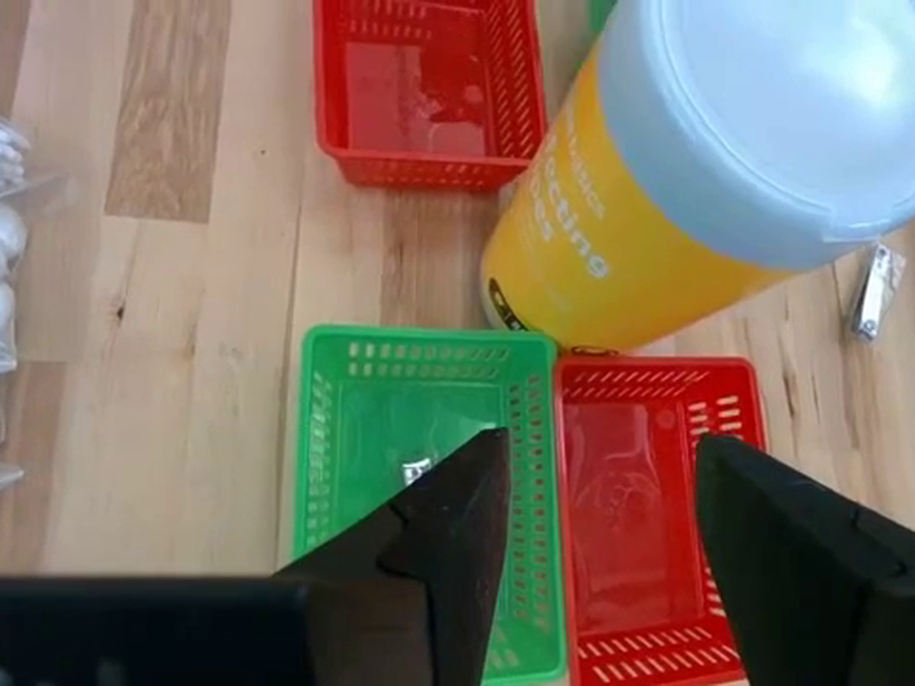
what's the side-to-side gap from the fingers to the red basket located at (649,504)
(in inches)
That's 1.9 in to the right.
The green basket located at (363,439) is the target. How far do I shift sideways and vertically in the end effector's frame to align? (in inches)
The in-plane displacement from the gripper axis to the green basket located at (363,439) amounts to 4.0 in to the left and 3.9 in down.
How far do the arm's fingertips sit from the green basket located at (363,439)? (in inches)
The fingertips are 9.0 in from the green basket located at (363,439).
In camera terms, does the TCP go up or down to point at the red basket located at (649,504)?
Shift down, then it points at the red basket located at (649,504).
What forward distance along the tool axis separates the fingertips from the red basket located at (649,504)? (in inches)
About 7.9 in along the axis.
